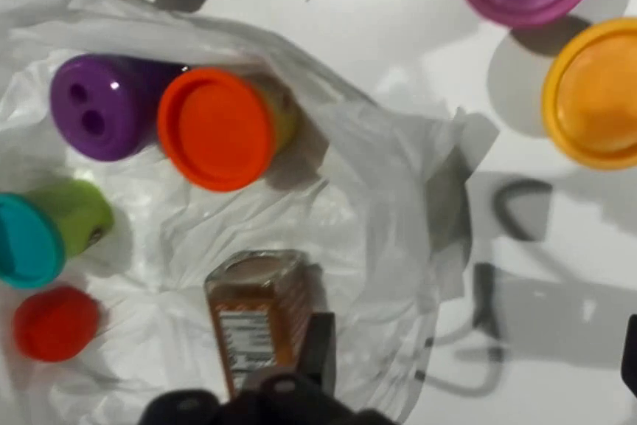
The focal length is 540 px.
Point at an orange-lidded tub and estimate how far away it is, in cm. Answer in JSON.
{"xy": [219, 129], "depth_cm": 23.1}
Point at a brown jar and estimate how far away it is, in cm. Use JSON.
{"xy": [248, 336], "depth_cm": 27.8}
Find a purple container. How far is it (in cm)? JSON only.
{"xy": [99, 111], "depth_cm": 23.4}
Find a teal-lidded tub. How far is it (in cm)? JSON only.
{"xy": [20, 238], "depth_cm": 27.9}
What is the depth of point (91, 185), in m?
0.311
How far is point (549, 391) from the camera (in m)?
0.303
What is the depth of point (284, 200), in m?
0.289
